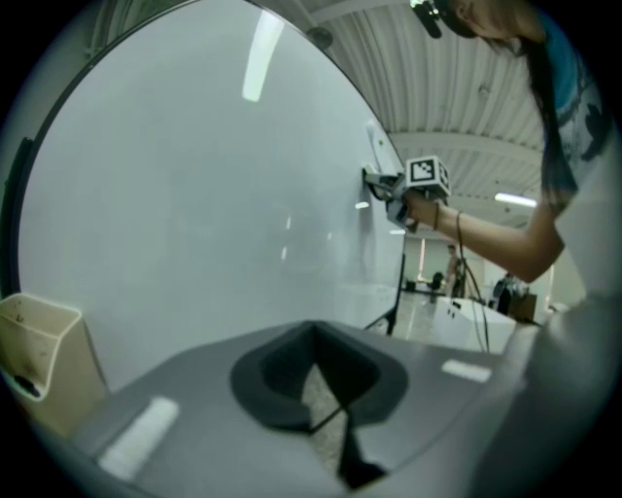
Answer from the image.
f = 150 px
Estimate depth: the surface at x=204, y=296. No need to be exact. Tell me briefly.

The estimated depth of the surface at x=204, y=296 from the camera is 6 inches.

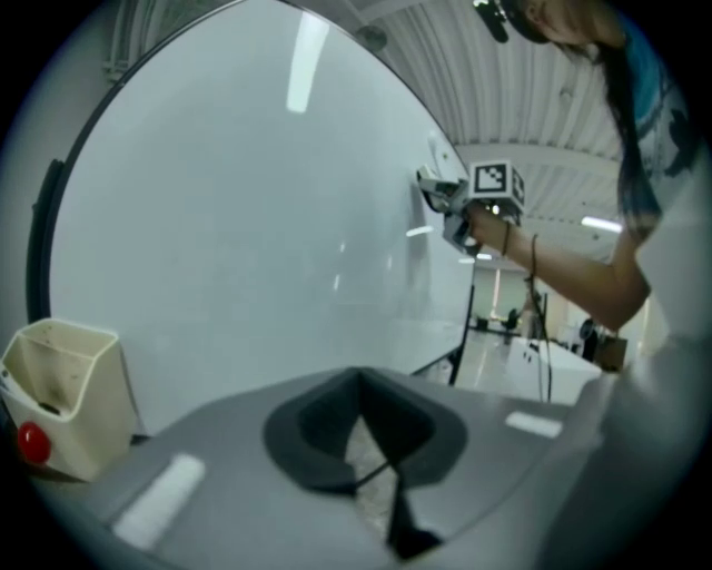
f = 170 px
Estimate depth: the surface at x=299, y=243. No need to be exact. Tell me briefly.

The estimated depth of the surface at x=299, y=243 from the camera is 8 inches.

